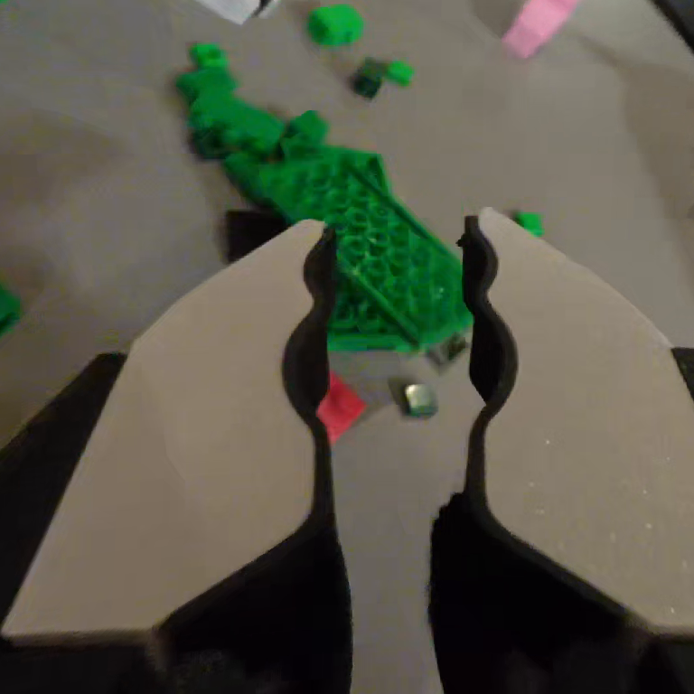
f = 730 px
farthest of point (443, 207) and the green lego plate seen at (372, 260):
point (443, 207)
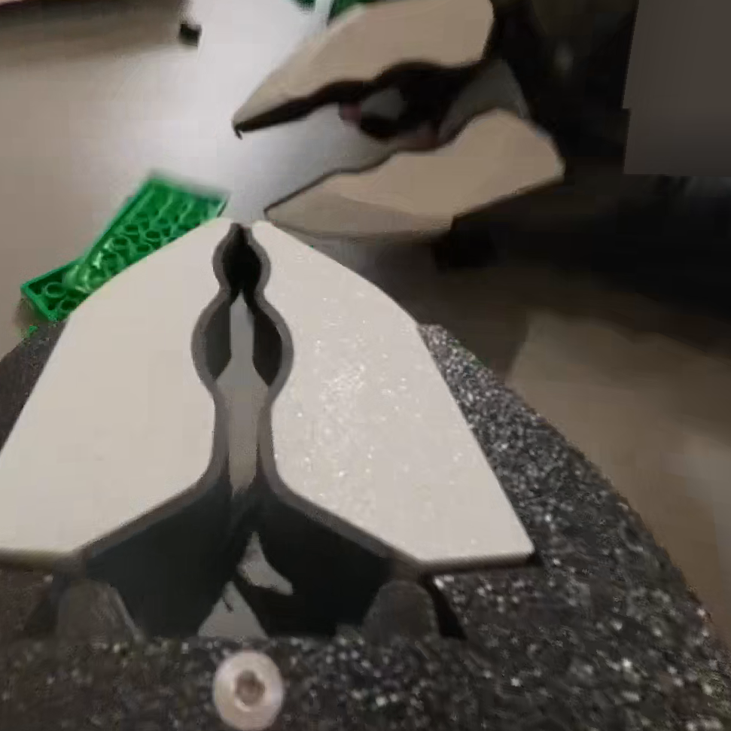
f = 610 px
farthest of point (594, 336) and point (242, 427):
point (594, 336)
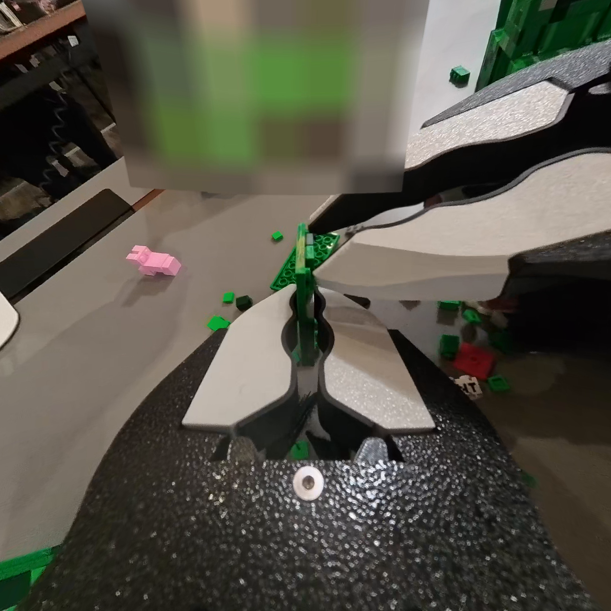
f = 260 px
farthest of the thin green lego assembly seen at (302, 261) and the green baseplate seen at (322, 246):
the green baseplate
